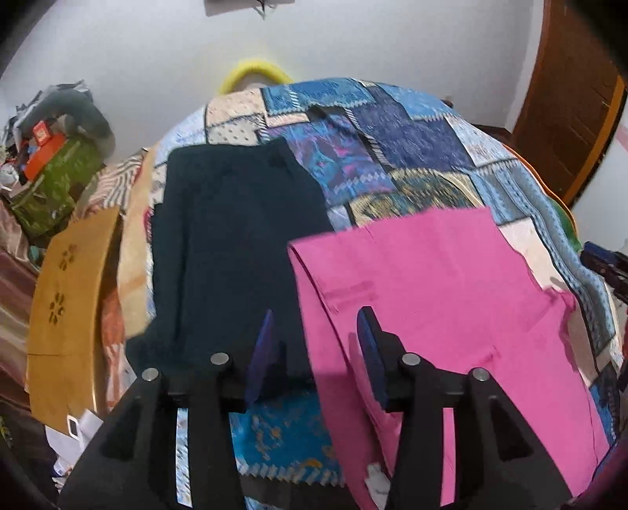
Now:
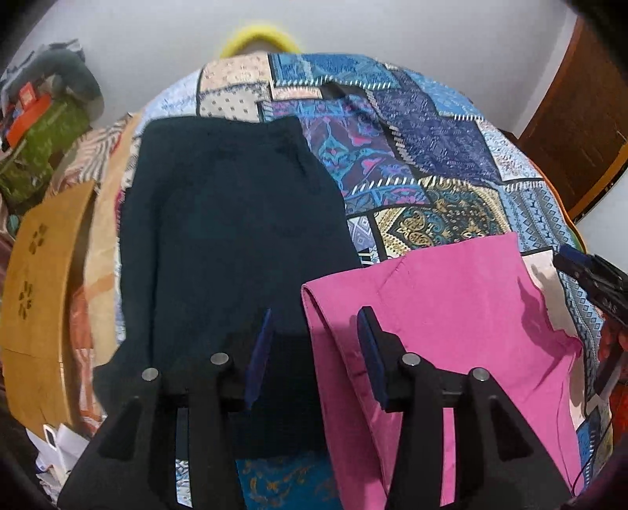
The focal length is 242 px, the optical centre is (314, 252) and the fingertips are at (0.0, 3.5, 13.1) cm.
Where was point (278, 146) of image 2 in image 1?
[272, 162]
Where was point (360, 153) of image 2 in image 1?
[341, 161]
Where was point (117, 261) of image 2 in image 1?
[148, 262]
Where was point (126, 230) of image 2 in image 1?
[156, 235]
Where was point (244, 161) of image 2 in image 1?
[247, 175]
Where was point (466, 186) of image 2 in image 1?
[433, 173]
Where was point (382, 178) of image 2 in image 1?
[356, 176]
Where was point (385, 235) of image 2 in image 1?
[358, 216]
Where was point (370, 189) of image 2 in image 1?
[347, 185]
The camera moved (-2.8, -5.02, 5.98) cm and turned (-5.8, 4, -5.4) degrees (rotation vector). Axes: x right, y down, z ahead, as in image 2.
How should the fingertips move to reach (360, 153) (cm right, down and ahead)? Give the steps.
In image 1: (341, 161)
Lens distortion: small
Without the rotation = (341, 161) rotated by (5.8, -4, 5.4) degrees = (335, 135)
Disparity in x = 335 − 360 = -25 px
Pixels from centre = 335 − 314 = 21 px
Depth = (focal length × move right − pixels from centre × move ahead) ÷ disparity = (242 × (-2.8) − 21 × 5.98) ÷ (-25) = (-677.6 − 125.58) ÷ (-25) = -803.18 ÷ (-25) = 32.1 cm
Right of the camera ≈ 6.5 cm
Down from the camera ≈ -14.2 cm
Offset = (right, down, depth) − fingertips = (6.5, -14.2, 32.1) − (0.0, 3.5, 13.1) = (6.5, -17.7, 19.0) cm
If I closed now, would that point be between the fingertips? no
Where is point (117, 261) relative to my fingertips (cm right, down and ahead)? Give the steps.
In image 1: (148, 262)
Lens distortion: too large to triangulate
Depth by eye ≈ 22.4 cm
Right of the camera ≈ -24.4 cm
Down from the camera ≈ 1.1 cm
Offset = (right, down, depth) − fingertips = (-24.4, 1.1, 22.4) − (0.0, 3.5, 13.1) = (-24.4, -2.4, 9.3) cm
If I closed now, would that point be between the fingertips? no
